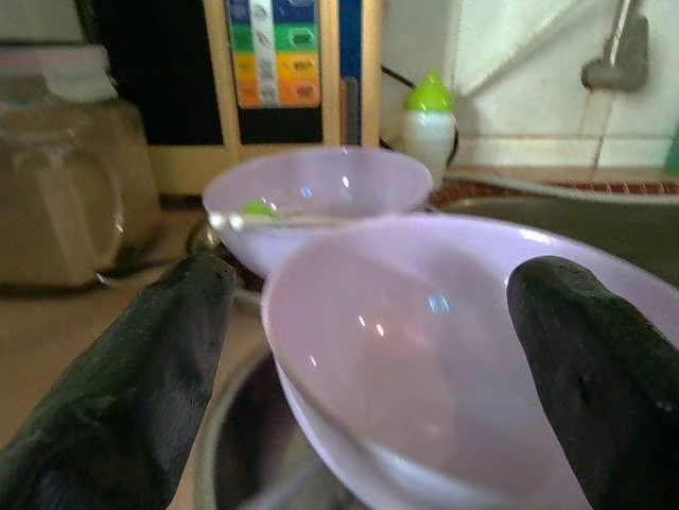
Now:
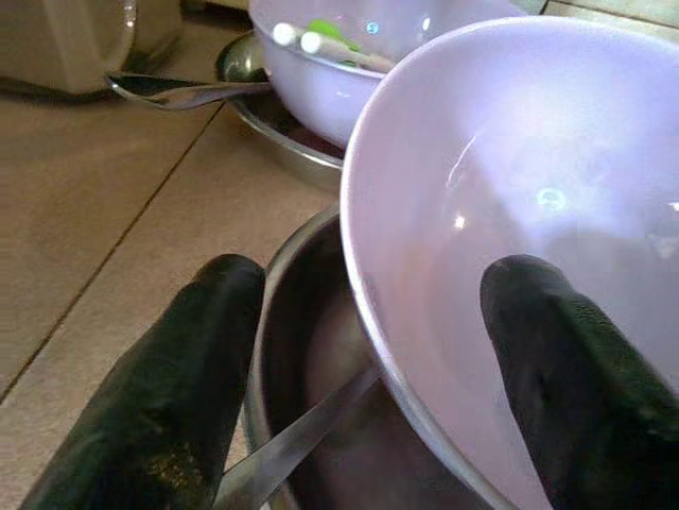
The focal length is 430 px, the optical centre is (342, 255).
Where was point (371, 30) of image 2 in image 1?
[306, 194]
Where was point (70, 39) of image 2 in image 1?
[75, 247]
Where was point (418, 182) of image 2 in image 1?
[329, 305]
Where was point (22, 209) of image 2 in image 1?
[34, 385]
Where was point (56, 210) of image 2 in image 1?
[61, 381]
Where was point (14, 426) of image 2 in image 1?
out of view
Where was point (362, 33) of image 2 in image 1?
[298, 198]
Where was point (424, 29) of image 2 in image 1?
[347, 187]
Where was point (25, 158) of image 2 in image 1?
[38, 343]
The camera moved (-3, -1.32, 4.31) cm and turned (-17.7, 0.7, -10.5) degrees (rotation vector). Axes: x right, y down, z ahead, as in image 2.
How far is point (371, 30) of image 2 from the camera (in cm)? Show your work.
Same point in image 1: (306, 194)
Lens distortion: small
Without the rotation = (306, 194) rotated by (17.7, -0.7, 10.5) degrees = (323, 41)
Disparity in x = 323 - 371 = -48 px
Pixels from centre = 323 - 342 = -19 px
Depth = (focal length * move right - pixels from centre * move ahead) / disparity = (430 * (-3) - (-19) * 4.31) / (-48) = (-1290 - (-81.89)) / (-48) = -1208.11 / (-48) = 25.2 cm
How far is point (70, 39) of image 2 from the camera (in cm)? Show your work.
Same point in image 1: (75, 247)
Lens distortion: small
Without the rotation = (75, 247) rotated by (17.7, -0.7, 10.5) degrees = (66, 54)
Disparity in y = 54 - 39 = 15 px
Pixels from centre = 54 - 255 = -201 px
Depth = (focal length * move down - pixels from centre * move ahead) / disparity = (430 * (-1.32) - (-201) * 4.31) / 15 = (-567.6 - (-866.31)) / 15 = 298.71 / 15 = 19.9 cm
